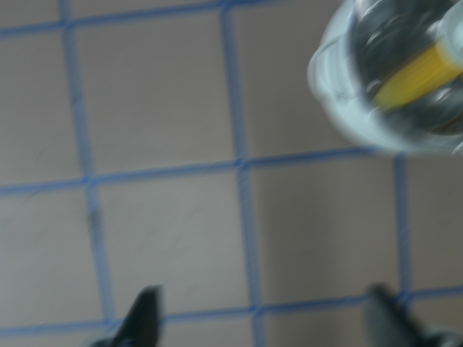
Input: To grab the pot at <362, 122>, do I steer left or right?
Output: right
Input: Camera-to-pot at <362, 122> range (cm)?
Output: 40.5
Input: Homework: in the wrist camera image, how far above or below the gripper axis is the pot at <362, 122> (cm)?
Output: up: 9.4
